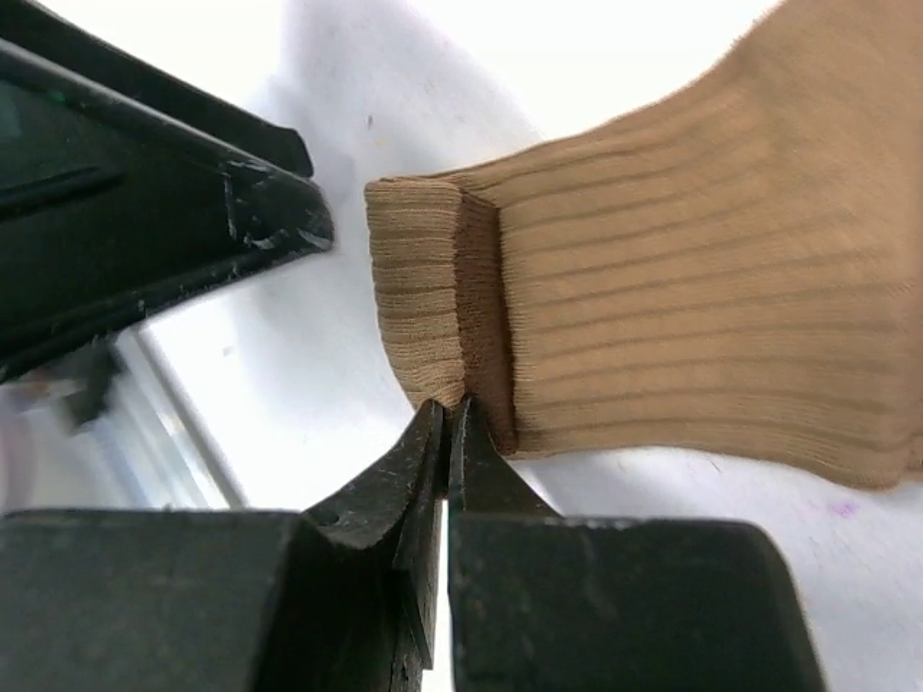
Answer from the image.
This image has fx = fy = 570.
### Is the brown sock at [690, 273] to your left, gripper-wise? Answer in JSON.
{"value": false}

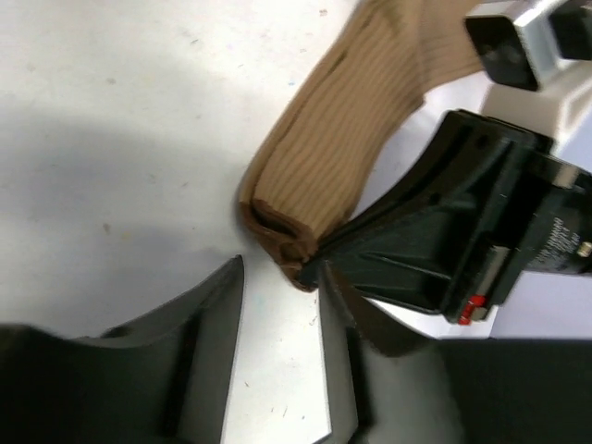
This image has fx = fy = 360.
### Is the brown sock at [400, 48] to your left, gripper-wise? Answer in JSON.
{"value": false}

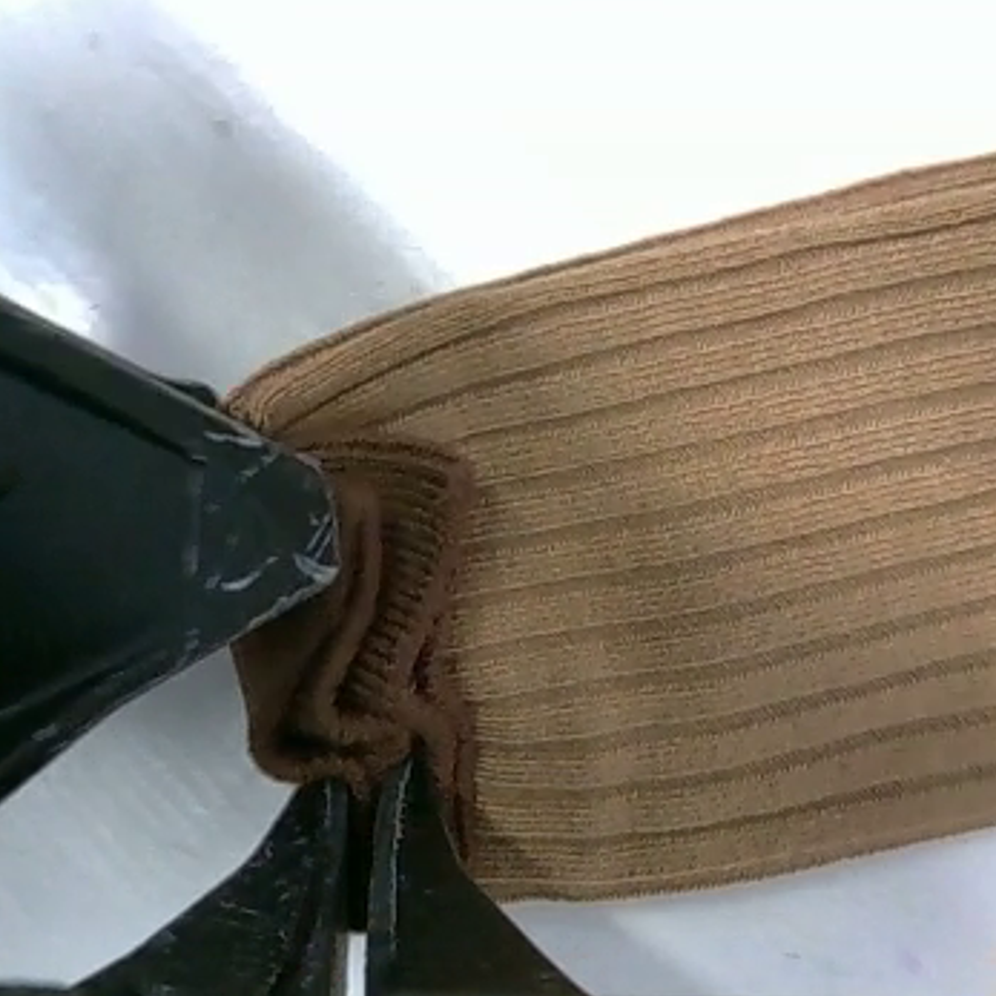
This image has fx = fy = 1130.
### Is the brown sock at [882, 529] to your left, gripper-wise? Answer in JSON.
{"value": false}

